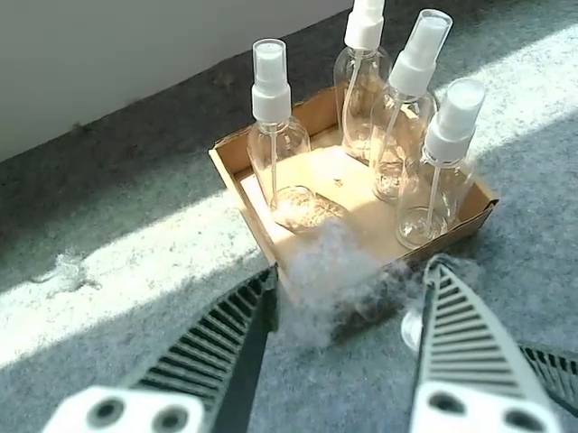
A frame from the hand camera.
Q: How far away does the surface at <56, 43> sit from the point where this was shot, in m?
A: 0.35 m
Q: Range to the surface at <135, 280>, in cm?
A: 31 cm
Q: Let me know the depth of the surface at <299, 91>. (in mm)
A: 374 mm
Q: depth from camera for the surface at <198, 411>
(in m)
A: 0.08 m
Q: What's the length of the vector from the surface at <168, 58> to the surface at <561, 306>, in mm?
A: 393 mm
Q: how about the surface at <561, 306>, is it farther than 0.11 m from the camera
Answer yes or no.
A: yes
